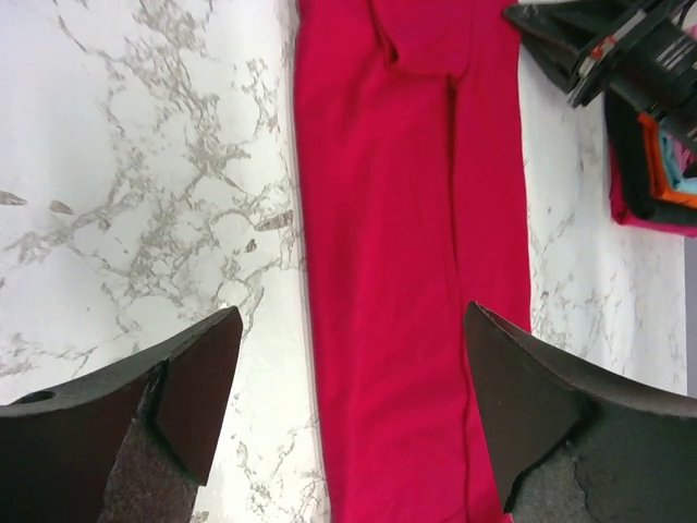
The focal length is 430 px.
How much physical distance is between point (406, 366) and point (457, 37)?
0.25 meters

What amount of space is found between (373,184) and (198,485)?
213 millimetres

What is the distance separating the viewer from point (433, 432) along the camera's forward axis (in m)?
0.32

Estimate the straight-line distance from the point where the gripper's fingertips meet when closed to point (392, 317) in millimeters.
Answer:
151

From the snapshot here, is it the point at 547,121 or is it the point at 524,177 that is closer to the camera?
the point at 524,177

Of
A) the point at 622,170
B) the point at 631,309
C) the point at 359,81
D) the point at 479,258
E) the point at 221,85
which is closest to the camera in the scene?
the point at 221,85

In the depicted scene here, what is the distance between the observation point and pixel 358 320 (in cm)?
28.0

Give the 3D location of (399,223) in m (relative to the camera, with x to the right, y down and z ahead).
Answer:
(0.031, -0.027, 0.299)

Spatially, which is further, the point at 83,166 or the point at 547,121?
the point at 547,121

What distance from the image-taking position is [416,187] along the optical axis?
0.31m

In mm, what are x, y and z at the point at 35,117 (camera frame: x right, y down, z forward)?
(-142, -65, 188)

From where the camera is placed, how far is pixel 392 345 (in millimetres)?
297

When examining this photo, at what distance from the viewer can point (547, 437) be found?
8.6 cm

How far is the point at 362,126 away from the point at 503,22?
7.43 inches

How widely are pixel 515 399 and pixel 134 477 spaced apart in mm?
84

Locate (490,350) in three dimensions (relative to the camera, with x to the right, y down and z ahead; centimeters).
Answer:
(3.9, 2.5, 12.2)

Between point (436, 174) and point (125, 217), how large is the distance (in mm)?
210

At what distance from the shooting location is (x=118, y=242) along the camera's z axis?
0.21 metres

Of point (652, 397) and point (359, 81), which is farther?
point (359, 81)

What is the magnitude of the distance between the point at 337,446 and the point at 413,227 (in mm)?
156

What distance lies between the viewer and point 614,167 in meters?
0.47

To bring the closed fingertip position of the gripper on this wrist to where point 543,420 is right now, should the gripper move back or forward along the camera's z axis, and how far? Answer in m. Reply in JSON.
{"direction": "back", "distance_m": 0.062}

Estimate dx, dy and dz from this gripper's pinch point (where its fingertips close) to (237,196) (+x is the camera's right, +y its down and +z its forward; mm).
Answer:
(-64, -56, 90)

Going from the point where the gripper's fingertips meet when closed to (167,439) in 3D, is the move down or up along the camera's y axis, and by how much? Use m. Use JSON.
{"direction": "down", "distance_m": 0.020}

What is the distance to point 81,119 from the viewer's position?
19.7 cm

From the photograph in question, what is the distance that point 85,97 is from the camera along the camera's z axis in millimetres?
198

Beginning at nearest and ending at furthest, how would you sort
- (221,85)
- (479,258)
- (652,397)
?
(652,397)
(221,85)
(479,258)
